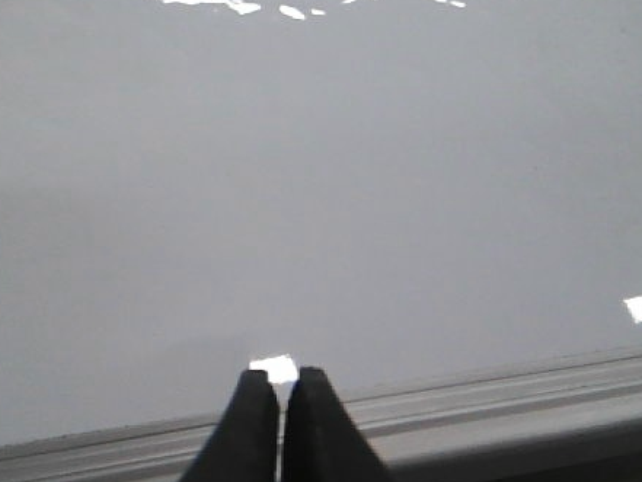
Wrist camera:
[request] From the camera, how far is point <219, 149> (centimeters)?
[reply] It's roughly 17.4 cm from the lens.
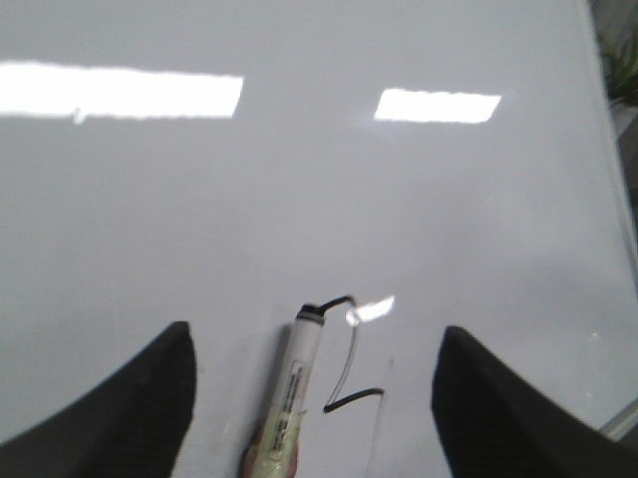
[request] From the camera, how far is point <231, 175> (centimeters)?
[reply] It's roughly 24.7 cm from the lens.
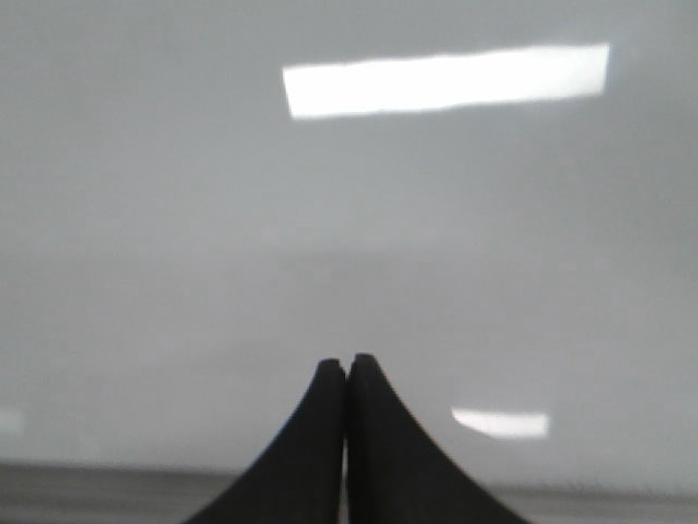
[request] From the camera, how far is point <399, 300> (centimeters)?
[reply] It's roughly 19.0 cm from the lens.
